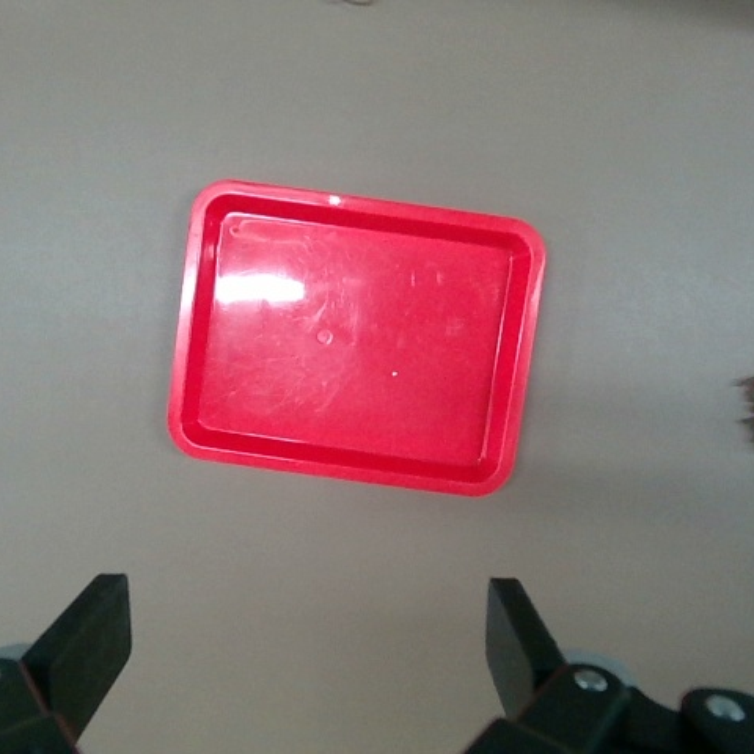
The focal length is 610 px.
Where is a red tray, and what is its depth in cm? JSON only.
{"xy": [358, 330], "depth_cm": 59.7}
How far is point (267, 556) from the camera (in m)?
0.617
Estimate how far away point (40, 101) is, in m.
0.582
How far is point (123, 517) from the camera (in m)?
0.614
